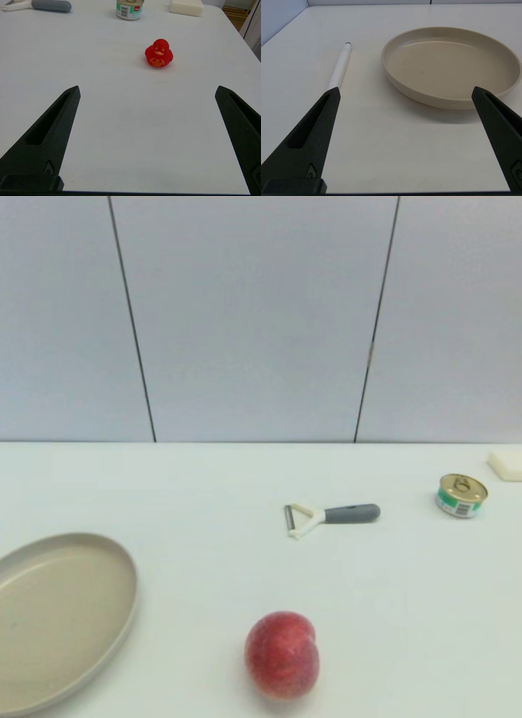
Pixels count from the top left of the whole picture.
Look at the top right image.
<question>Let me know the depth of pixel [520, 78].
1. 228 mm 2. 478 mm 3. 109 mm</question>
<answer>1</answer>
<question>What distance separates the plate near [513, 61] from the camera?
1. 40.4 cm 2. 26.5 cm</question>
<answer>2</answer>
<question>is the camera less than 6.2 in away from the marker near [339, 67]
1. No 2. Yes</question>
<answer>1</answer>
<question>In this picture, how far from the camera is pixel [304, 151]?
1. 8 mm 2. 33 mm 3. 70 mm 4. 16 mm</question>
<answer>3</answer>
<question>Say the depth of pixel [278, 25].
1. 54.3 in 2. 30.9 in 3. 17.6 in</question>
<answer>3</answer>
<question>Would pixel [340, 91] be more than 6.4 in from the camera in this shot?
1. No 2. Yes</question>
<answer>2</answer>
